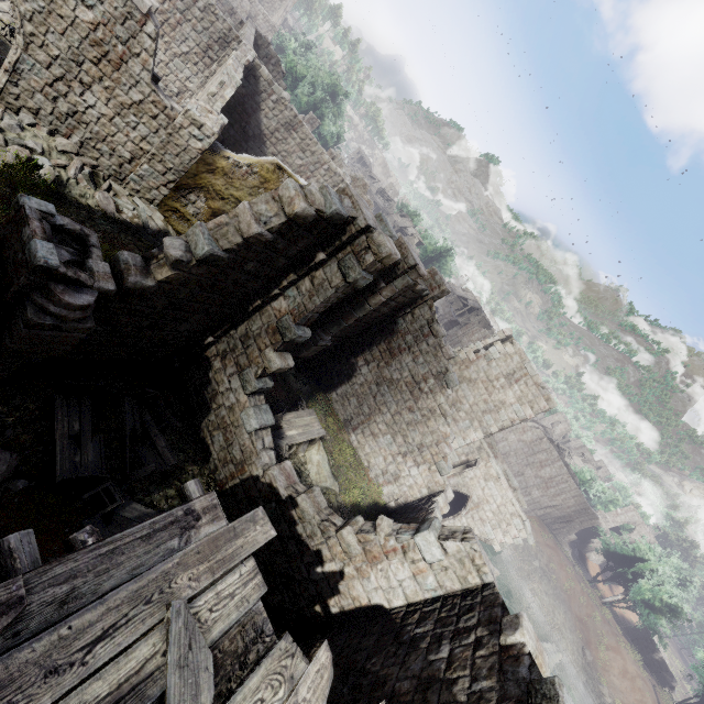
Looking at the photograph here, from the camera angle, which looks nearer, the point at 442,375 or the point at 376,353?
the point at 442,375

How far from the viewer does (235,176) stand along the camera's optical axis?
14.8 meters

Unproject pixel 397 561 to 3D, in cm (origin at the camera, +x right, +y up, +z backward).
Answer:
(109, -502, -844)

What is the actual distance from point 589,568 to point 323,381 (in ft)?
207

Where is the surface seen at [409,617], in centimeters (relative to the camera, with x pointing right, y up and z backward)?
(127, -585, -775)

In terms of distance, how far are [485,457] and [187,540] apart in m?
21.0

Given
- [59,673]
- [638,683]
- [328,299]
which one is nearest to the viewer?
[59,673]

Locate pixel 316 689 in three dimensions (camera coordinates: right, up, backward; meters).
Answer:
(-0.35, -3.33, -3.48)

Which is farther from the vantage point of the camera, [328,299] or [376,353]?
[376,353]

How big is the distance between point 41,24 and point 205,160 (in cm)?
551

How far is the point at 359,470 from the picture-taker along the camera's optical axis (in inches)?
711

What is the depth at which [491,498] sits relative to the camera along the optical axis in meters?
20.9

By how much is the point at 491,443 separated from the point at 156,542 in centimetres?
2442

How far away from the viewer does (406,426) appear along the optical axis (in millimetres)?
17812

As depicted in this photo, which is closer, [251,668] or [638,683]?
[251,668]

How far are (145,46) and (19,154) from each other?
17.6 ft

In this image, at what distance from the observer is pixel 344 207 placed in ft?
28.2

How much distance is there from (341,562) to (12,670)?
8025mm

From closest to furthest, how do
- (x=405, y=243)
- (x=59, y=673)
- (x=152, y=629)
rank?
(x=59, y=673)
(x=152, y=629)
(x=405, y=243)

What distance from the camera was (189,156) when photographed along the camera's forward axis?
45.4 ft

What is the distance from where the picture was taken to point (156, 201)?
15039mm

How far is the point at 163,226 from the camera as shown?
50.3 ft

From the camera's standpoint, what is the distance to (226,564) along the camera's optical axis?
136 inches
